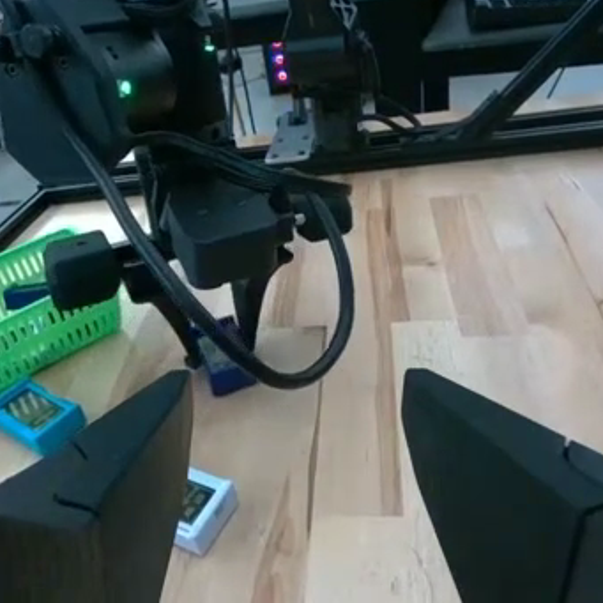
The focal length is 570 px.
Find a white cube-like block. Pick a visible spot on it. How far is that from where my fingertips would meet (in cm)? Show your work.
Where the fingertips would meet: pixel (302, 390), depth ~ 11.0 cm
White cube-like block: pixel (211, 494), depth ~ 27.7 cm
Forward = object depth - fingertip depth = 27.7 - 11.0 = 16.7 cm
Right of the fingertips ~ -2.8 cm
Down from the fingertips ~ 8.0 cm
Distance = sqrt(forward**2 + right**2 + down**2) = sqrt(16.7**2 + (-2.8)**2 + 8.0**2) = 18.7 cm
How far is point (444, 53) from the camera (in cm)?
83.0
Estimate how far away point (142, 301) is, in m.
0.340
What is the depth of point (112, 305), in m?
0.431
